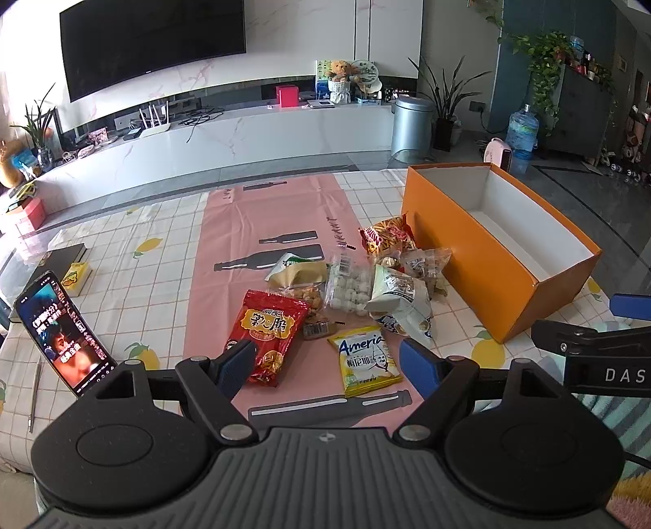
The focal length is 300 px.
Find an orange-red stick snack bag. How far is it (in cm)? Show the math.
Position in the image: (387, 236)
Opposite edges: (362, 245), (411, 231)
Apparent span = √((411 - 362)² + (245 - 231)²) = 51 px
True span ≈ 8.1 cm
Distance from the camera = focal length × true span / apparent span = 300 × 8.1 / 51 = 47.6 cm
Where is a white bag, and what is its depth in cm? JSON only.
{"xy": [401, 303], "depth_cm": 32.6}
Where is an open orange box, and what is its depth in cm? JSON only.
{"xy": [494, 281], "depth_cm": 34.3}
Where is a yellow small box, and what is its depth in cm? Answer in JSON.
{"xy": [77, 277], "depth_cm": 40.9}
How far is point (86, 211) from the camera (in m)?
1.46
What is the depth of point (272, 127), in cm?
165.5
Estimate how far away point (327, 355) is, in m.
0.35
